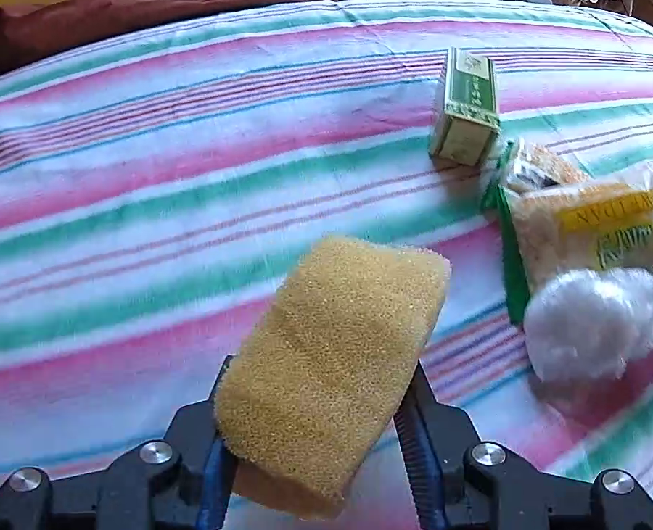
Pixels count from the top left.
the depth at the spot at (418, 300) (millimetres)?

Its depth is about 104 mm.

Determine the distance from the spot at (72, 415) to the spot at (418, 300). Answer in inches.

Around 4.9 in, point to point.

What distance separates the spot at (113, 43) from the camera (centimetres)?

Close to 25.0 cm.

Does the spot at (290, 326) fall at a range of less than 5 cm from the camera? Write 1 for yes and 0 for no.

0

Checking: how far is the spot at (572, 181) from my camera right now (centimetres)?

Close to 20.7 cm.

